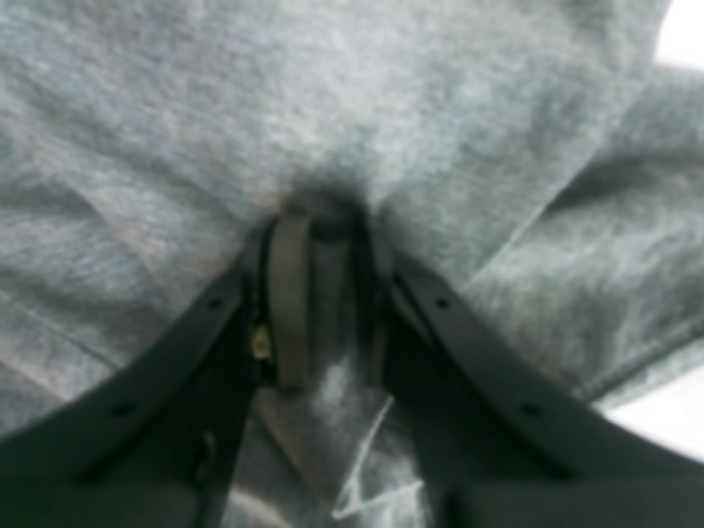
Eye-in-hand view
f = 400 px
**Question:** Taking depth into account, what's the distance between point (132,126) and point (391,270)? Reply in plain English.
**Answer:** My estimate is 7.9cm.

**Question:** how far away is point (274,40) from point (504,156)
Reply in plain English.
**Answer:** I get 6.4cm.

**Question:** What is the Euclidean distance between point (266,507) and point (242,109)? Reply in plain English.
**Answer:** Somewhere around 10.9cm.

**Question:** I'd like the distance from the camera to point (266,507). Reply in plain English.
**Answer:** Roughly 11.2cm.

